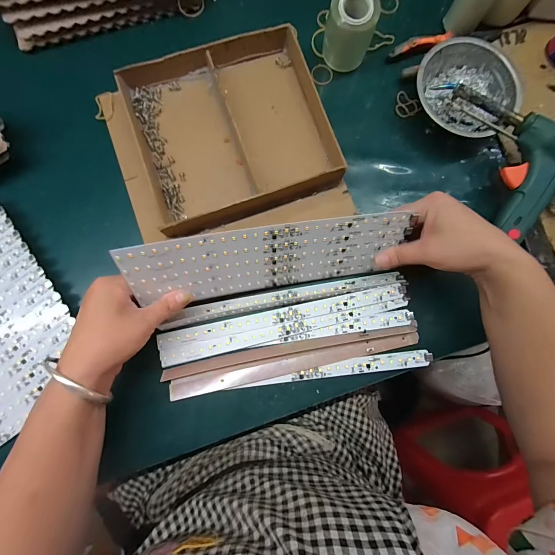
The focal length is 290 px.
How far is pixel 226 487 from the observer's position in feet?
0.975

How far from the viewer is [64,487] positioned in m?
0.246

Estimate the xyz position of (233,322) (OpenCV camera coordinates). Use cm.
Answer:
(-5.1, 5.2, 33.5)

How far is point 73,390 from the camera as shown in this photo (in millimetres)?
240

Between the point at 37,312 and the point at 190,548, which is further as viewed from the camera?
the point at 37,312

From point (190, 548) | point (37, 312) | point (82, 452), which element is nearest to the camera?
point (190, 548)

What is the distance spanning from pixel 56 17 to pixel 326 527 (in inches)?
23.48

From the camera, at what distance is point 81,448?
25.3 cm

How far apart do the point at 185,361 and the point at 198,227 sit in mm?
150

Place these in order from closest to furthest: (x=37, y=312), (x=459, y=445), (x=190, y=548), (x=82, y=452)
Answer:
1. (x=190, y=548)
2. (x=82, y=452)
3. (x=37, y=312)
4. (x=459, y=445)

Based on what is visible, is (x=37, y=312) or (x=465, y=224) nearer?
(x=465, y=224)

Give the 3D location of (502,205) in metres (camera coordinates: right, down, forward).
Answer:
(0.271, -0.088, 0.347)

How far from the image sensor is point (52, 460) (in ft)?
0.782

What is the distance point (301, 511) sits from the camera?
230 millimetres

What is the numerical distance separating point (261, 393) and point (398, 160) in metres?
0.333

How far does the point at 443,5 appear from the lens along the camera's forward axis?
0.401 m

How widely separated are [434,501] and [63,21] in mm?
1171

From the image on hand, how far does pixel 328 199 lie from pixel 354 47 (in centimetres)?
18.9

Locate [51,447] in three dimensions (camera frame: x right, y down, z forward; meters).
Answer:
(-0.182, 0.137, 0.237)

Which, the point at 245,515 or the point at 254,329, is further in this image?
the point at 254,329

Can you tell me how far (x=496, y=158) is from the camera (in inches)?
14.62

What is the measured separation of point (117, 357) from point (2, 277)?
0.187 metres

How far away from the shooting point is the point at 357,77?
15.41 inches
